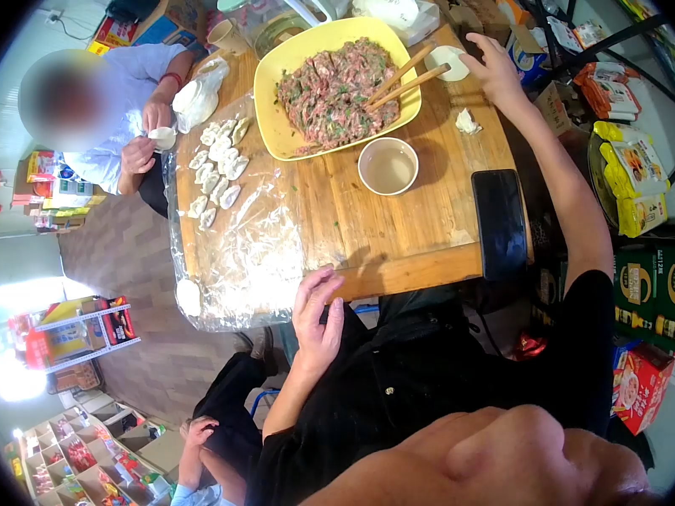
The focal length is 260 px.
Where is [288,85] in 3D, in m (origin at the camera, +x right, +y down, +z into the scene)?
(-0.080, -0.266, 0.346)

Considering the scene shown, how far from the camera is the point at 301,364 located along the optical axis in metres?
0.36

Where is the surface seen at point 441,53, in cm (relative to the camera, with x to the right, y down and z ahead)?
(17.3, -34.2, 31.8)

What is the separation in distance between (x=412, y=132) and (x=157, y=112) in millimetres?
560

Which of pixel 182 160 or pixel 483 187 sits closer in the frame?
pixel 483 187

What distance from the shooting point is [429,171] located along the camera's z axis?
367mm

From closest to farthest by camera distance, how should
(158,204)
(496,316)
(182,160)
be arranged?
(182,160), (158,204), (496,316)

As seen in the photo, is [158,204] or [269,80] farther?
[158,204]

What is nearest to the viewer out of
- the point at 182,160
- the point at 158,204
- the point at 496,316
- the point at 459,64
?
the point at 459,64

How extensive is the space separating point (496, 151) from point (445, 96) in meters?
0.12

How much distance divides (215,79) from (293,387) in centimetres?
62.8

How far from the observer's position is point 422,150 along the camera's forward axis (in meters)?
0.37

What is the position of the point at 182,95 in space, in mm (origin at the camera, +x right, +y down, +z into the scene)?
(-354, -359, 429)

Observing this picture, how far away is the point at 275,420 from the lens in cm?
38.2

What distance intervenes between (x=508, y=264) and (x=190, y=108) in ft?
2.19

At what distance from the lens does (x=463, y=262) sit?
35.7 cm

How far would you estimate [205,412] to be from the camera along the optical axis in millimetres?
699

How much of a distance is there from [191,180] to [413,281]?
511 millimetres

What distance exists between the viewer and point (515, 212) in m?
0.32

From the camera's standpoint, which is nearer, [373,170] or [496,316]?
[373,170]

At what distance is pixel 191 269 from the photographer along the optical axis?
0.51 meters

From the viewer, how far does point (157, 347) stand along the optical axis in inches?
60.71

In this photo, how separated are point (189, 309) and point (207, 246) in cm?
15.5
